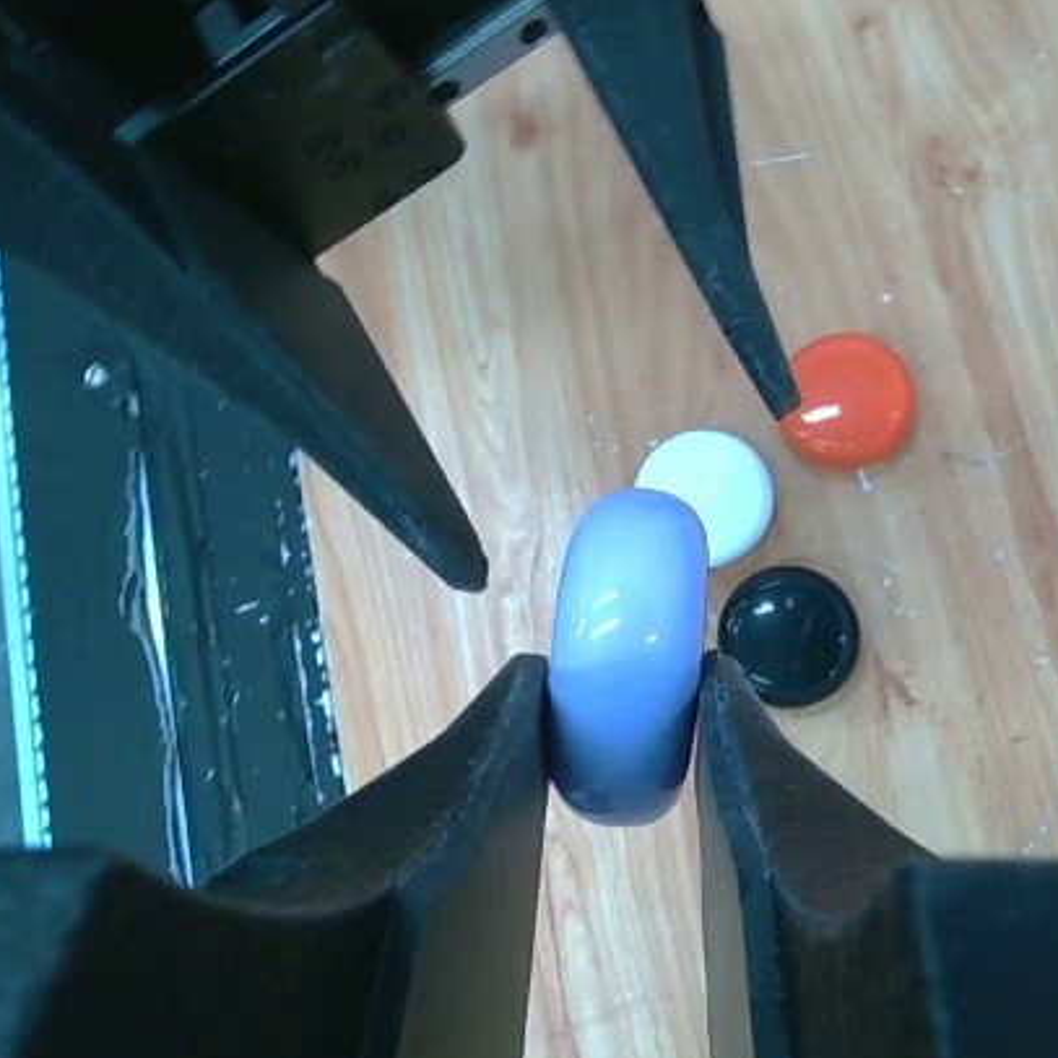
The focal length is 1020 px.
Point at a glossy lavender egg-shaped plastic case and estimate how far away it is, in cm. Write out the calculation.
Location: (627, 648)
Opposite edges: (606, 823), (645, 490)
Span in the image = sqrt((645 - 606)**2 + (823 - 490)**2) = 335 px
Actual span ~ 4.5 cm
Depth = focal length * actual span / span in the image = 1020 * 4.5 / 335 = 13.7 cm
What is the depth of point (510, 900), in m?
0.10
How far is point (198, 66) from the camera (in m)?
0.15
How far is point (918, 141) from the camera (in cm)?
38.7
